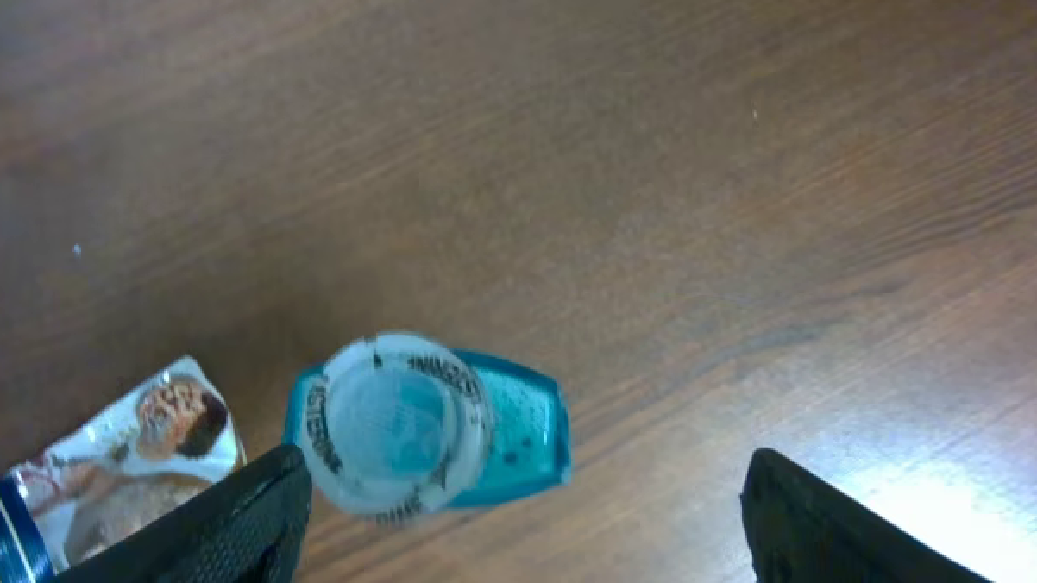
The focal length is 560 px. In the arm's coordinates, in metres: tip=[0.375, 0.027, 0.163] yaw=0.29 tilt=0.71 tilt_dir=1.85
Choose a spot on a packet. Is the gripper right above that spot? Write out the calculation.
Packet: at (156, 447)
Where the gripper would land: (523, 464)
Offset right in the image ≈ -0.152 m
Offset up in the image ≈ -0.002 m
Image right, in the arm's axes = (cos(yaw), sin(yaw)) = (cos(0.29), sin(0.29)) = (0.958, 0.286)
Image up, in the arm's axes = (-sin(yaw), cos(yaw)) = (-0.286, 0.958)
Move = offset right * image right + offset up * image up = -0.152 * (0.958, 0.286) + (-0.002) * (-0.286, 0.958) = (-0.145, -0.045) m
Goal = tip + move = (0.375, 0.027) + (-0.145, -0.045) = (0.230, -0.018) m
Length of the move = sqrt((-0.145)^2 + (-0.045)^2) = 0.152 m
Lined up (within 0.02 m)? 0.152 >= 0.02, so no
